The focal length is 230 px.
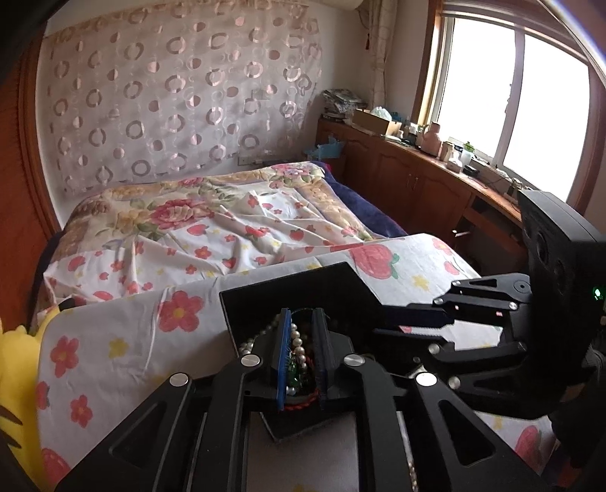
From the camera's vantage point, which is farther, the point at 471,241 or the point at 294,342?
the point at 471,241

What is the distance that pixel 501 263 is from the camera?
3.684 ft

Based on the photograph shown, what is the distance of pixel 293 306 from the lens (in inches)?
8.71

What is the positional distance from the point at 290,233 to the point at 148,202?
0.679 meters

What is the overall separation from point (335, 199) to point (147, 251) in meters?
0.823

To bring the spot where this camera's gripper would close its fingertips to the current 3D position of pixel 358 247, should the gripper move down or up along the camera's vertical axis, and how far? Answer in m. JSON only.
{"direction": "up", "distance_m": 0.049}

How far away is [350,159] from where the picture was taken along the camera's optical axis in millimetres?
1733

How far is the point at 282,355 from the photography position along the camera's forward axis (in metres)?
0.084

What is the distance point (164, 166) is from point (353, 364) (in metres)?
1.959

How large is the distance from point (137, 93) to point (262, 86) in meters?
0.982

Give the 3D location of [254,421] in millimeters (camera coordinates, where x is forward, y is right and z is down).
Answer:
(154, -39, 134)

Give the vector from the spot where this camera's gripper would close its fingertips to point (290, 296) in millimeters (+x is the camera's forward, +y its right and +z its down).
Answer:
(84, -11, 2)

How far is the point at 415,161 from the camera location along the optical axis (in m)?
1.251

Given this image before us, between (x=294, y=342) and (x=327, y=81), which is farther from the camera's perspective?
(x=327, y=81)

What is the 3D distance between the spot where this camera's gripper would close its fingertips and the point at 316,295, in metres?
0.098

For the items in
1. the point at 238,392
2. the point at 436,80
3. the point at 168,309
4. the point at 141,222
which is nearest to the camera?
the point at 238,392

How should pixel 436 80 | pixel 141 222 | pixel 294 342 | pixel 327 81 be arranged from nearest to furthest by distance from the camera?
pixel 294 342
pixel 141 222
pixel 436 80
pixel 327 81

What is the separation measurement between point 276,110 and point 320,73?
1.809ft

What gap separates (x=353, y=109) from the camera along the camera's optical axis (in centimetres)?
164.8

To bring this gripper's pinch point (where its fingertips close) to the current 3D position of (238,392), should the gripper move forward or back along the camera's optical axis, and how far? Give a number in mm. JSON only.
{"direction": "back", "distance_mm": 70}

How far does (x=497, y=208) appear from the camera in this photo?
873mm

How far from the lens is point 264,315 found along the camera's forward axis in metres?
0.210

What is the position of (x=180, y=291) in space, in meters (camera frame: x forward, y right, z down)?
(0.242, -0.142, 0.039)

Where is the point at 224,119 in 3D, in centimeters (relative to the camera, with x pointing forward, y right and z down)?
(152.3, -61.7, -108.3)

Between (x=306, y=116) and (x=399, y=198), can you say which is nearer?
(x=399, y=198)

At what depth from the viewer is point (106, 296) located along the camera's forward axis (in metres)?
0.471

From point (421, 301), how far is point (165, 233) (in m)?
0.791
